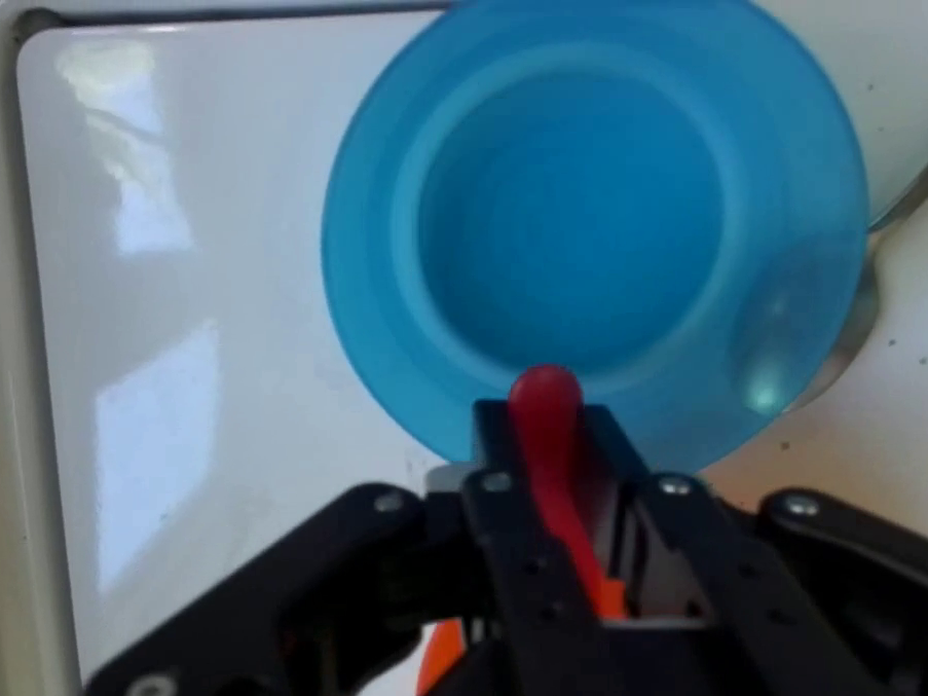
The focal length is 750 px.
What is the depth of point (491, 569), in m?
0.097
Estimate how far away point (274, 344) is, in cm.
23.3
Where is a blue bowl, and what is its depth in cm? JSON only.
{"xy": [594, 219], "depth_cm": 20.9}
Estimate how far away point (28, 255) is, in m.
0.238
